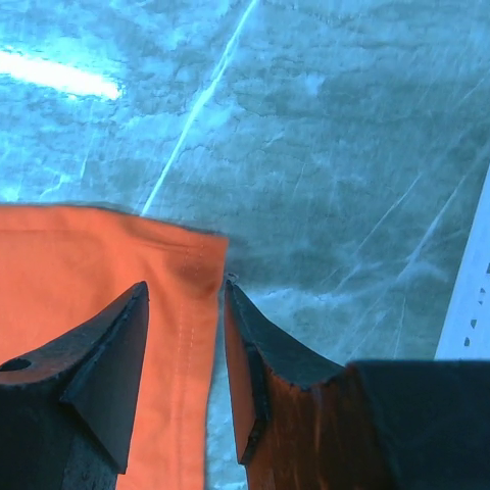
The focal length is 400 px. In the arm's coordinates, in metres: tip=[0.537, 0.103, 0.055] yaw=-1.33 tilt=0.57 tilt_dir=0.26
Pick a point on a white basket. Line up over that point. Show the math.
White basket: pixel (480, 331)
Spot straight below the gripper: (189, 259)
Gap right in the image ~ 0.137 m
Gap up in the image ~ -0.034 m
Image right, in the arm's axes = (cos(yaw), sin(yaw)) = (cos(-1.33), sin(-1.33)) = (0.238, -0.971)
Image up, in the arm's axes = (-sin(yaw), cos(yaw)) = (0.971, 0.238)
Move = gap right * image right + gap up * image up = 0.137 * (0.238, -0.971) + (-0.034) * (0.971, 0.238) = (0.000, -0.141) m
Target = tip + move = (0.537, 0.103) + (0.000, -0.141) = (0.537, -0.038) m
Length of the move = sqrt(0.000**2 + (-0.141)**2) = 0.141 m
Lined up already (within 0.02 m)? 0.141 >= 0.02, so no
